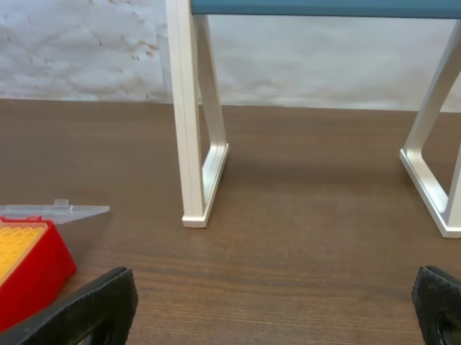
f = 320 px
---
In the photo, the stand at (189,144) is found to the left of the gripper.
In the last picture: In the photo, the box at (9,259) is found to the left of the gripper.
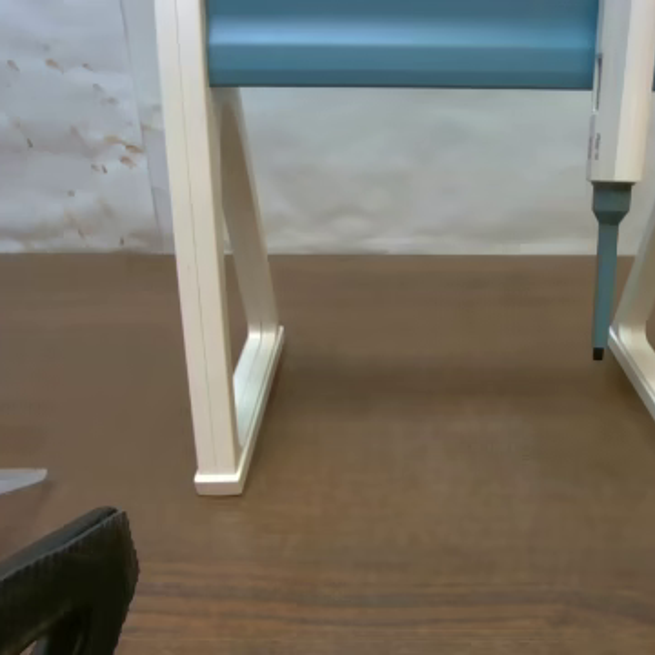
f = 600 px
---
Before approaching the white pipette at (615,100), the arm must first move 8.7 cm right and 3.9 cm up.
